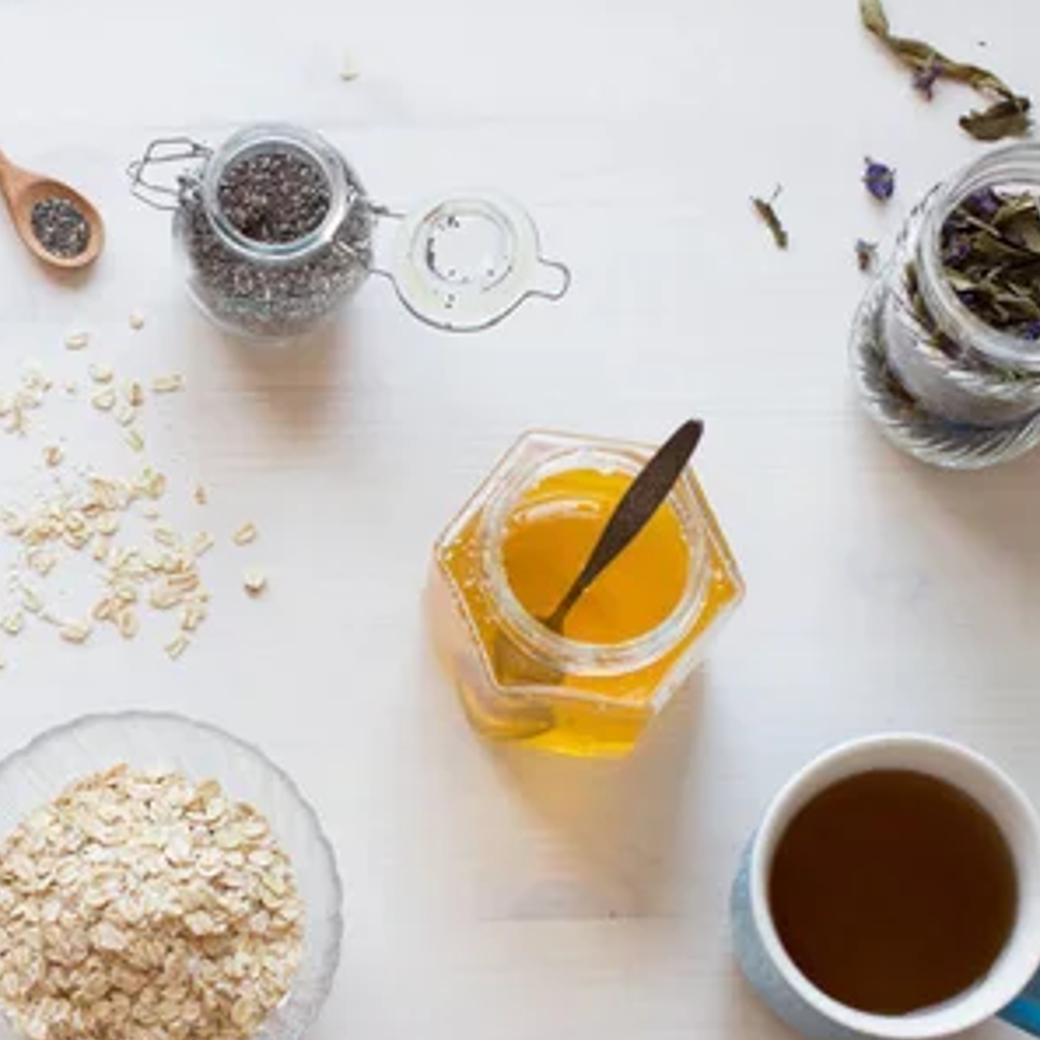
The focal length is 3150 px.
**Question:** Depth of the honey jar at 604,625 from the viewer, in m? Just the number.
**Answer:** 0.996

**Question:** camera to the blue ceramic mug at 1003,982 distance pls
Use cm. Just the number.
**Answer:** 95.5

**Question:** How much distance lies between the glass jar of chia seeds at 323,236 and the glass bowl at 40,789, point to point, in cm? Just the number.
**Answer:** 20.2

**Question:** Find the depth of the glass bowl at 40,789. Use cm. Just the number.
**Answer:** 102.7

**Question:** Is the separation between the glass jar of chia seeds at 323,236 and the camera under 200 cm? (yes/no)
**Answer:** Yes

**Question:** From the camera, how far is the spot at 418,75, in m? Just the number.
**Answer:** 1.058

